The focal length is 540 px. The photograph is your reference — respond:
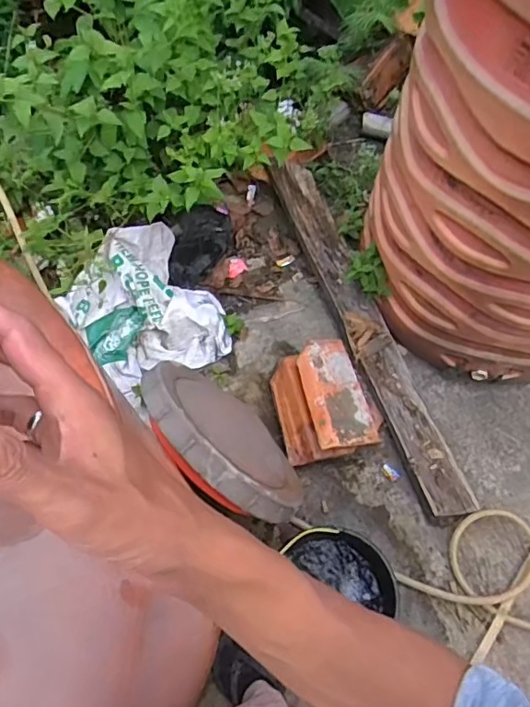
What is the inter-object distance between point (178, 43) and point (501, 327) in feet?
3.456

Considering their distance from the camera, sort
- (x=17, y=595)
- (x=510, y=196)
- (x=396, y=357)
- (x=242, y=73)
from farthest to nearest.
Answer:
(x=396, y=357) → (x=242, y=73) → (x=510, y=196) → (x=17, y=595)

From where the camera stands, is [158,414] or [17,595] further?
[158,414]

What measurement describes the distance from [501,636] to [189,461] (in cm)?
88.5

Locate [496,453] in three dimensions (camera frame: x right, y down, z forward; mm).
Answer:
(637, 275, 1479)

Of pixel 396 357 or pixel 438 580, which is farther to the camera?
pixel 396 357

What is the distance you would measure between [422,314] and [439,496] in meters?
0.474

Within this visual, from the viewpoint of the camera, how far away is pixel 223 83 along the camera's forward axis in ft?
4.196

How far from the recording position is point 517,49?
804 millimetres

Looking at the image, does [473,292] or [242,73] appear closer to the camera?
[473,292]

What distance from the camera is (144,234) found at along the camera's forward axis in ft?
5.116

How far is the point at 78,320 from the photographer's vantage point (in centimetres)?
149.0

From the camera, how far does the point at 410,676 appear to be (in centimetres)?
29.6

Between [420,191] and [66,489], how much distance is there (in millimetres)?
1113

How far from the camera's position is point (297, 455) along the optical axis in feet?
4.626

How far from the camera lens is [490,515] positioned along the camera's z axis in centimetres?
136.0

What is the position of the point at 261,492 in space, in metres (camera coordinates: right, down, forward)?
(-0.006, 0.275, 1.060)

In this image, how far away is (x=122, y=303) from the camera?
58.76 inches

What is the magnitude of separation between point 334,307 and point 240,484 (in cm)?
73.3

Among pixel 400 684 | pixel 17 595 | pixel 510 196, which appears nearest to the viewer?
pixel 400 684

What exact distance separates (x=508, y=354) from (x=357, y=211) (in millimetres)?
640

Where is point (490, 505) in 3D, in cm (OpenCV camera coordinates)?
(59.3, 40.0, 140.9)

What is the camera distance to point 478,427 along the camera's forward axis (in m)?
1.508
